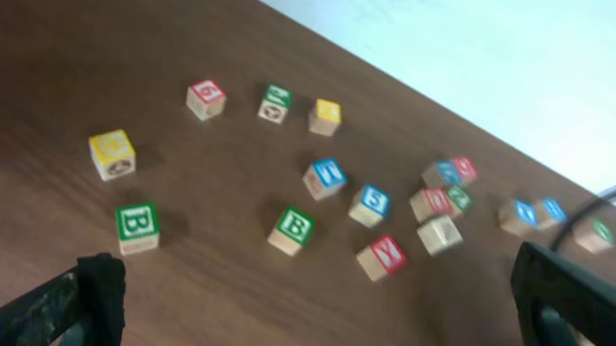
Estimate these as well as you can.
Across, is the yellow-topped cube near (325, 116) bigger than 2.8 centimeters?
yes

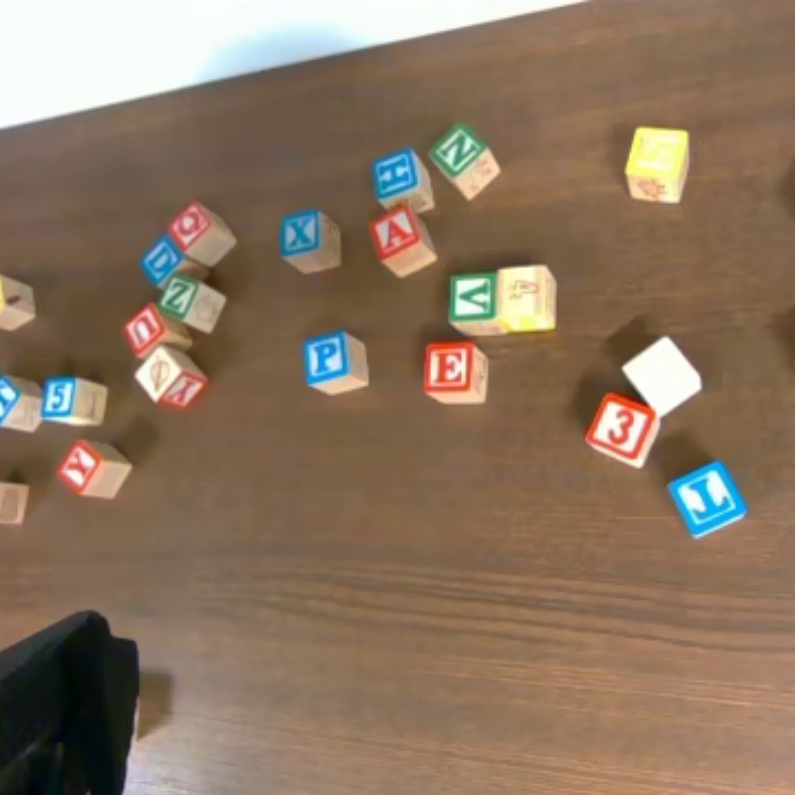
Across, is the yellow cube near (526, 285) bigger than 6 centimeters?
no

